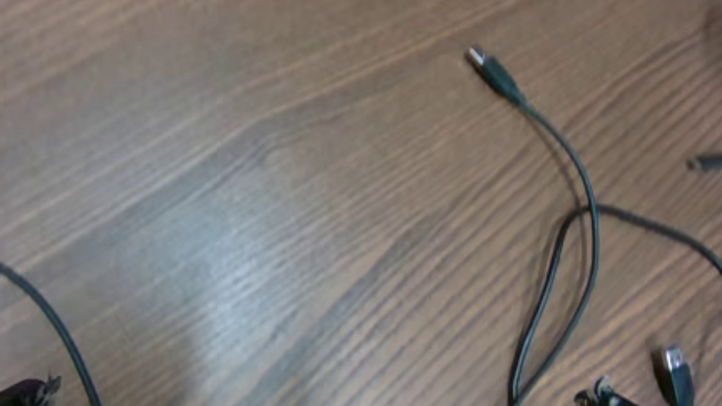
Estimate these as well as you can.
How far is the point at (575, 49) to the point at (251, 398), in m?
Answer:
~0.326 m
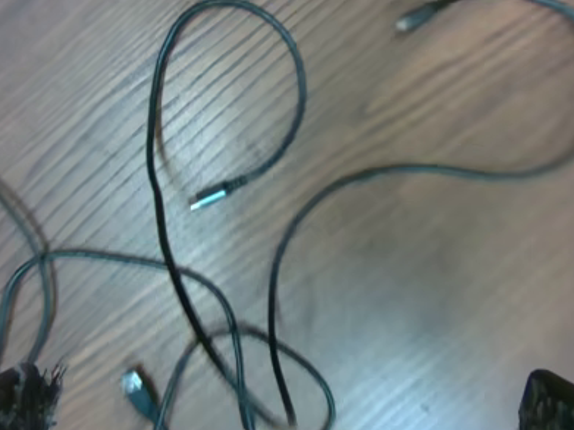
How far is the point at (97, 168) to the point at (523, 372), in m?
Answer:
~0.361 m
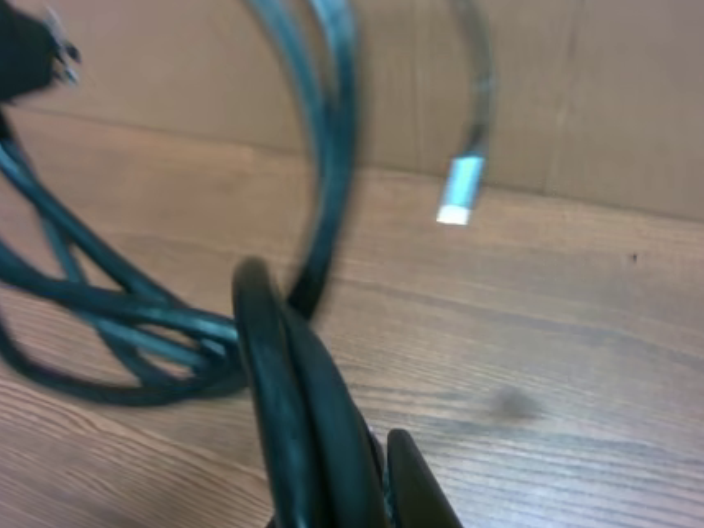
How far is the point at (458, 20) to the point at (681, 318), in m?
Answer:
~0.351 m
